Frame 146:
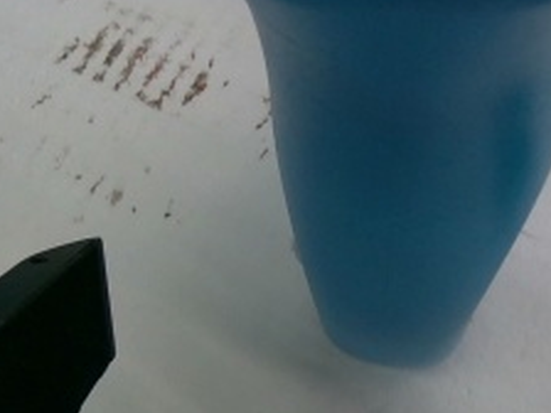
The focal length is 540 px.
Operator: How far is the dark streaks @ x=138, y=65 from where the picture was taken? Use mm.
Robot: 231 mm
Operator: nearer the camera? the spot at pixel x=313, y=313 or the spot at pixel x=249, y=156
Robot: the spot at pixel x=313, y=313
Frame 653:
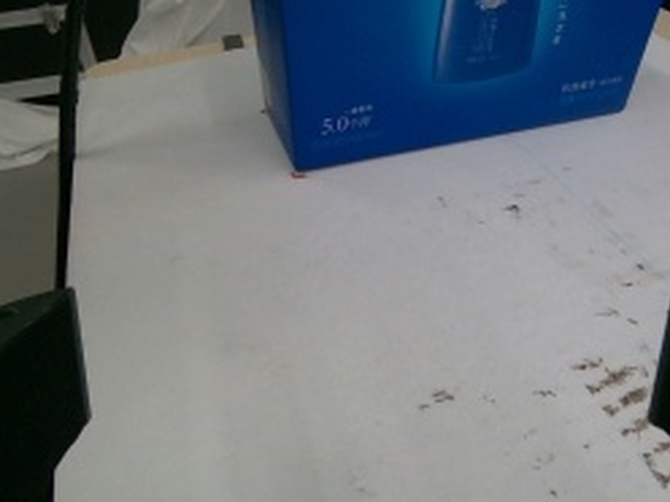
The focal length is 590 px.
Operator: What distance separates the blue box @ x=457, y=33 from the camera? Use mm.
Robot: 357 mm
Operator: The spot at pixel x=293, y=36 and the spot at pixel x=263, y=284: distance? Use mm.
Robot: 139 mm
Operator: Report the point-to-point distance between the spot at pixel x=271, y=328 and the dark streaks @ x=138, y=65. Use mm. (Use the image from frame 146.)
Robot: 129 mm
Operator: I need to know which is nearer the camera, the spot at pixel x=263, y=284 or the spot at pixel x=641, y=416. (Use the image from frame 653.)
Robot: the spot at pixel x=641, y=416
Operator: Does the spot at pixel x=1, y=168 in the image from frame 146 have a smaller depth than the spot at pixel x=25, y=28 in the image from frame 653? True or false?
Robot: true
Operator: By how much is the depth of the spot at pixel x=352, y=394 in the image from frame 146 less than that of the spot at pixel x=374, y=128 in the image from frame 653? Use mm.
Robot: 226 mm
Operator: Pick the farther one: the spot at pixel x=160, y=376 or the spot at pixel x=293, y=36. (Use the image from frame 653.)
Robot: the spot at pixel x=293, y=36
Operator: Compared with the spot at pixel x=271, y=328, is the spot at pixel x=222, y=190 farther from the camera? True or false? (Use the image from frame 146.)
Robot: true
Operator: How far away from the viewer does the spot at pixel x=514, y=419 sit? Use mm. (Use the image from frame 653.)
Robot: 243 mm
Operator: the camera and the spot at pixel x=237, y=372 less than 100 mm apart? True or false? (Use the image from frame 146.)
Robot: false
